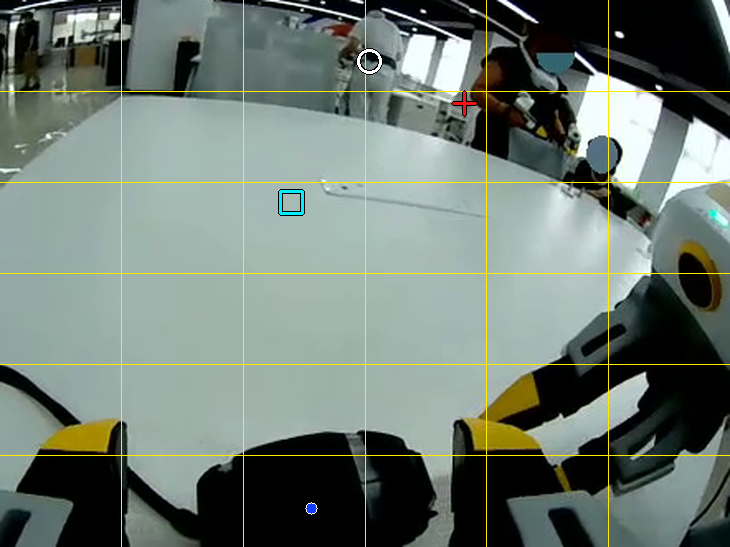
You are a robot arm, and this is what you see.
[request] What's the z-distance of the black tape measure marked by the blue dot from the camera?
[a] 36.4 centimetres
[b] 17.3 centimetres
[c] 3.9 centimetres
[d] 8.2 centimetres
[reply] d
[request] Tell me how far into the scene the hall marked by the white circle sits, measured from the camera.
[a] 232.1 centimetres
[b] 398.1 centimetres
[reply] a
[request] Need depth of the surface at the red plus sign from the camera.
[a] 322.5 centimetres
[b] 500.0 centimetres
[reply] b
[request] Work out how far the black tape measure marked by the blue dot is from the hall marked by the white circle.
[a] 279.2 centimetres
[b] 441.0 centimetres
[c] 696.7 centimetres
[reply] a
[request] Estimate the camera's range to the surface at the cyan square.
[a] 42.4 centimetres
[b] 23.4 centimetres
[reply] a
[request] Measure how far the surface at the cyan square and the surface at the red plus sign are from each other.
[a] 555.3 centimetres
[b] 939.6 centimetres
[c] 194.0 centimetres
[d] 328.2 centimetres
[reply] a
